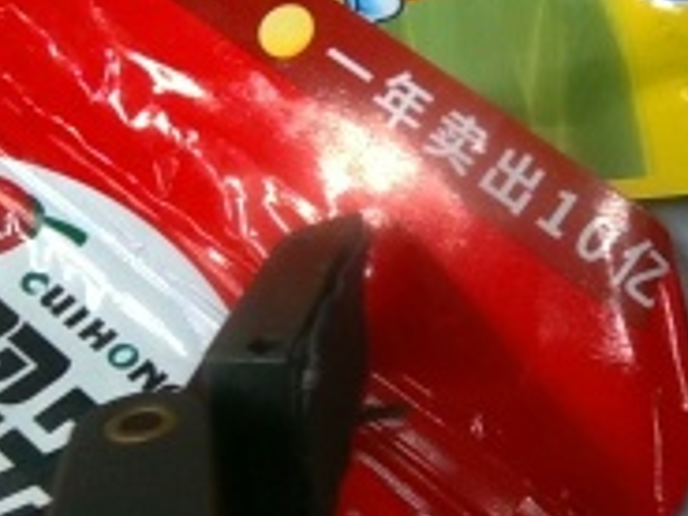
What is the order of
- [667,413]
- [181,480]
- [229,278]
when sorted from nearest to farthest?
[181,480], [667,413], [229,278]

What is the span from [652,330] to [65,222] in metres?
0.080

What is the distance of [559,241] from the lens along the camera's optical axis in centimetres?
9.9

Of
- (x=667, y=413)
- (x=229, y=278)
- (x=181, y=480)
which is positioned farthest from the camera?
(x=229, y=278)

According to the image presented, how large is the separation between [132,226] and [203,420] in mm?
54

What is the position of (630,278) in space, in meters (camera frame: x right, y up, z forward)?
(0.034, -0.002, 0.094)

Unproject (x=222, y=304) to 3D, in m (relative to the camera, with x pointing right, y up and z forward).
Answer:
(-0.015, -0.006, 0.106)

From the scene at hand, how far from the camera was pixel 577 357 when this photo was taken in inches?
3.81

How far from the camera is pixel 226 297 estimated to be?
0.349 feet

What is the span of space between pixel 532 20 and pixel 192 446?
0.072 metres

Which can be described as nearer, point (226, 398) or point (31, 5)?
point (226, 398)

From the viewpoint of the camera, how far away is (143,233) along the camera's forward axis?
116 mm

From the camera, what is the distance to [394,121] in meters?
0.108

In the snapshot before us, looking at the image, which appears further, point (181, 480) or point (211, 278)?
point (211, 278)

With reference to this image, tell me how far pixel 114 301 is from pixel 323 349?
0.047 metres

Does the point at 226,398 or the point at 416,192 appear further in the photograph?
the point at 416,192

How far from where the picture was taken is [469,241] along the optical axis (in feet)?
0.336

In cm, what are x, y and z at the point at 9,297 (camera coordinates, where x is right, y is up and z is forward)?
(-4.4, -0.5, 11.7)

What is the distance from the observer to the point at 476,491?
100 mm

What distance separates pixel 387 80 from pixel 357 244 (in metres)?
0.031

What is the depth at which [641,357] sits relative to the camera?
90 mm

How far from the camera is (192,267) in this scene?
11.3 centimetres
